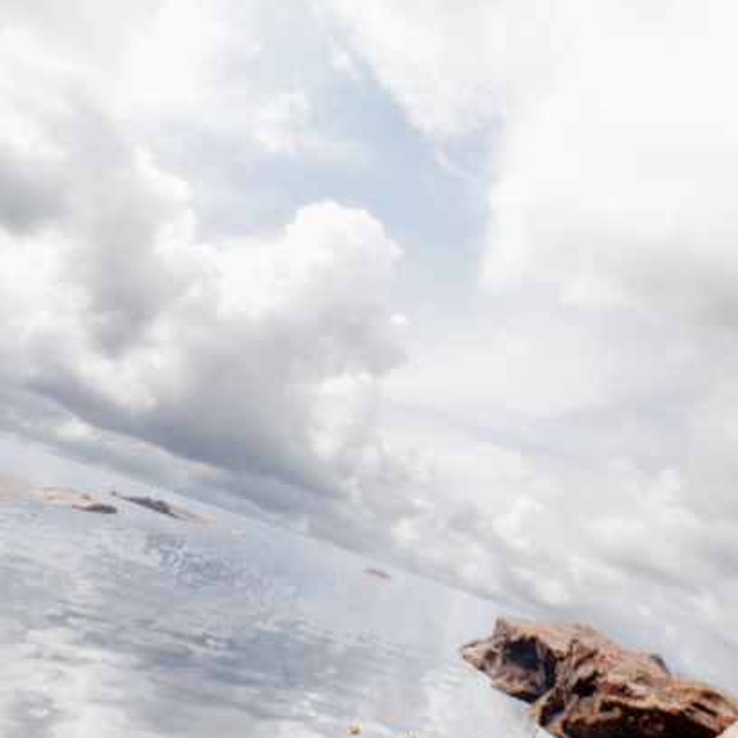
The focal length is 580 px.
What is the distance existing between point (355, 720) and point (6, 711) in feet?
132

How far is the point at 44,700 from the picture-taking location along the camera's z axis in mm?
53536

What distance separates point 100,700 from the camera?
57017 mm

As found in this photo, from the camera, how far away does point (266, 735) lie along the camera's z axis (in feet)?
201

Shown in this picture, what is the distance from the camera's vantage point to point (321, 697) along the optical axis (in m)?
79.1

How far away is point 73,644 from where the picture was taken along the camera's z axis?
6929cm

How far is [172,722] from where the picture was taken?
188ft

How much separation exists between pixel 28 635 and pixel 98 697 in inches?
621

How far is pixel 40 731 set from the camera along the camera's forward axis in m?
48.2

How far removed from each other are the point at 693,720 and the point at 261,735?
57585 mm

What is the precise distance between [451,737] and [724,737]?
149ft

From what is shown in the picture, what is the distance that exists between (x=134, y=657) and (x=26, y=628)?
12.5 m

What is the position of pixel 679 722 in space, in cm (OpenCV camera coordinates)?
(4255, 4777, 7984)

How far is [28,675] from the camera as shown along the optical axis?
57.6 m

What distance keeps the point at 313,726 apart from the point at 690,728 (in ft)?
167

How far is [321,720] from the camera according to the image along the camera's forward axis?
70.4 m

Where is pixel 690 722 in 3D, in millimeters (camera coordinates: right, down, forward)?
(43262, 46943, 78389)

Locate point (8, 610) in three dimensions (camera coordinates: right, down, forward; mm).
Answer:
(-43539, 28953, 73914)
